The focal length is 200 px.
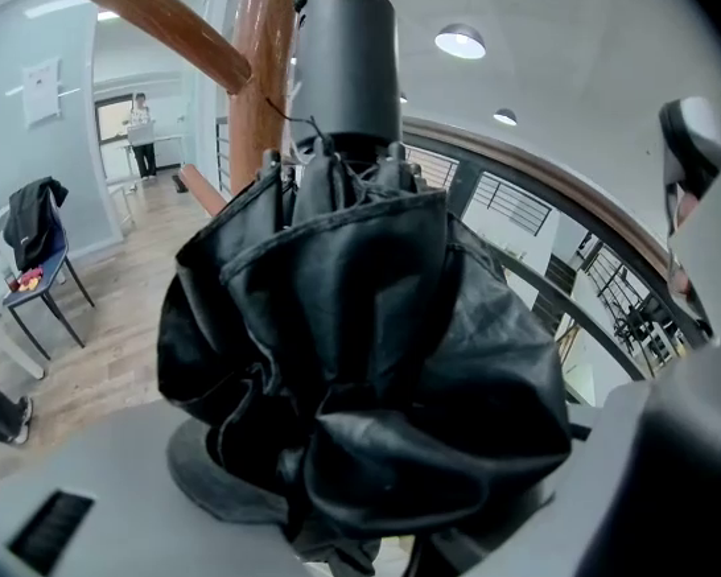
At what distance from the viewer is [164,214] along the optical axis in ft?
5.090

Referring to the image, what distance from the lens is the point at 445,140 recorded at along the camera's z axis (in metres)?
0.416

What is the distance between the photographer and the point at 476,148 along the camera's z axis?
382 mm

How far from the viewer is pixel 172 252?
1.214 meters

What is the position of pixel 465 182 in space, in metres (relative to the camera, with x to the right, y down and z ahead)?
(0.272, -0.262, 0.445)

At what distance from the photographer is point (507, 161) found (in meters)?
0.351

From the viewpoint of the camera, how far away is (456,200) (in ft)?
1.577

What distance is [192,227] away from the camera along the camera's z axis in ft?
4.902

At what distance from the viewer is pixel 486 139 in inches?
14.17

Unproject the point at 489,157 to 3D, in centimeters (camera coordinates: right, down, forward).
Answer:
(30.8, -29.7, 37.7)

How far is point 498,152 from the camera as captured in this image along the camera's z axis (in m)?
0.356
